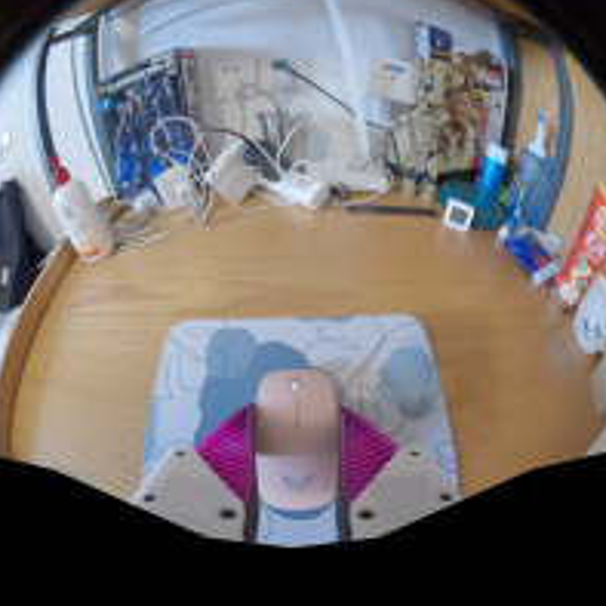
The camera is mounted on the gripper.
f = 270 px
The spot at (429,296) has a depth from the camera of 281 mm.
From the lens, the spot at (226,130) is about 311 mm away.
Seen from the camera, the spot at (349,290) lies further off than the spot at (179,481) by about 216 mm.
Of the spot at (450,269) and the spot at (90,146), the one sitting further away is the spot at (90,146).
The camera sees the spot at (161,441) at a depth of 186 mm.
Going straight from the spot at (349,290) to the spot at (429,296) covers 93 mm.
